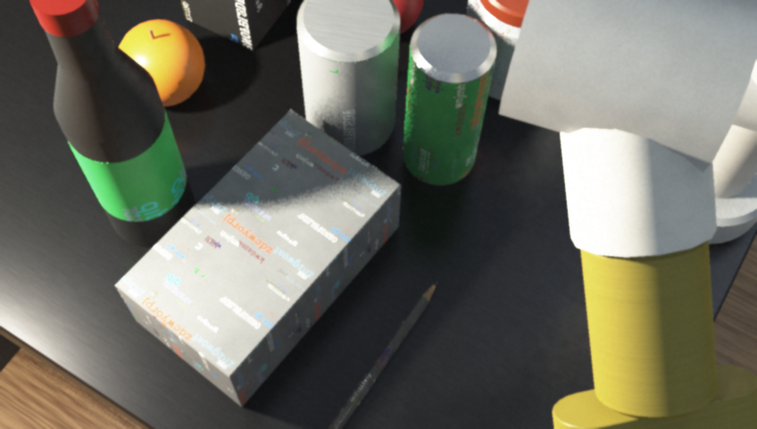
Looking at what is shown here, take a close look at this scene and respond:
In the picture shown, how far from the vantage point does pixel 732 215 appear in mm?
631

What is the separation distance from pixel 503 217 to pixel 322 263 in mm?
154

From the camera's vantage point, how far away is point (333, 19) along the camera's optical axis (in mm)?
594

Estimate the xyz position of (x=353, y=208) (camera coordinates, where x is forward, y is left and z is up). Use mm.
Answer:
(599, 16, 4)

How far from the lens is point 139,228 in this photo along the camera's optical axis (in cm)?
62.6

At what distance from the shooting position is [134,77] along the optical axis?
524mm

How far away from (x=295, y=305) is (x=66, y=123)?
0.557 ft

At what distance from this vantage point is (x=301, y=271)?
1.896ft

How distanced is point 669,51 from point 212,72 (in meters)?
0.47

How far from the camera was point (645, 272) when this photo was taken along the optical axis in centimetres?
34.2

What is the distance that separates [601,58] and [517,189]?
0.37 m

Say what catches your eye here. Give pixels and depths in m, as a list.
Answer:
- box (263,255): 0.583 m

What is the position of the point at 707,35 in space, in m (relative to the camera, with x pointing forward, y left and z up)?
(0.306, -0.108, 0.059)

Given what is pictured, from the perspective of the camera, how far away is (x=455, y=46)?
57.0cm

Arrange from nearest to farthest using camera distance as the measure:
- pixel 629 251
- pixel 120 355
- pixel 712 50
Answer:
pixel 712 50 < pixel 629 251 < pixel 120 355

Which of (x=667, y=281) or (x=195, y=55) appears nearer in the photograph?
(x=667, y=281)

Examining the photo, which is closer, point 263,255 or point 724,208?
point 263,255

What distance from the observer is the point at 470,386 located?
2.000 ft
